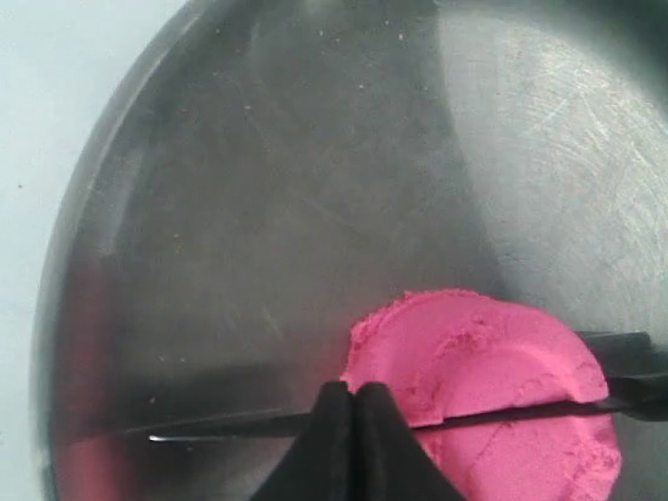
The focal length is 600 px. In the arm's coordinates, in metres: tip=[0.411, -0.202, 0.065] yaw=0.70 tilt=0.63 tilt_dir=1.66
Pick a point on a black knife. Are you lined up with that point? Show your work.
Black knife: at (228, 425)
Going straight down, the gripper lands at: (302, 410)
Gap right in the image ≈ -0.018 m
Gap up in the image ≈ -0.003 m
Image right, in the arm's axes = (cos(yaw), sin(yaw)) = (cos(0.70), sin(0.70)) = (0.765, 0.644)
Image up, in the arm's axes = (-sin(yaw), cos(yaw)) = (-0.644, 0.765)
Move = gap right × image right + gap up × image up = -0.018 × (0.765, 0.644) + (-0.003) × (-0.644, 0.765) = (-0.012, -0.014) m
New position = tip + move = (0.411, -0.202) + (-0.012, -0.014) = (0.399, -0.216) m
Distance to move = √((-0.012)² + (-0.014)²) = 0.018 m
Lined up (within 0.02 m)? 0.018 < 0.02, so yes
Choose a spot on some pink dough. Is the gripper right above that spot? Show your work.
Pink dough: at (502, 463)
Going straight down, the gripper lands at: (302, 410)
Gap right in the image ≈ 0.038 m
Gap up in the image ≈ -0.010 m
Image right, in the arm's axes = (cos(yaw), sin(yaw)) = (cos(0.70), sin(0.70)) = (0.765, 0.644)
Image up, in the arm's axes = (-sin(yaw), cos(yaw)) = (-0.644, 0.765)
Move = gap right × image right + gap up × image up = 0.038 × (0.765, 0.644) + (-0.010) × (-0.644, 0.765) = (0.036, 0.017) m
New position = tip + move = (0.411, -0.202) + (0.036, 0.017) = (0.447, -0.185) m
Distance to move = √(0.036² + 0.017²) = 0.040 m
Lined up (within 0.02 m)? 0.040 ≥ 0.02, so no
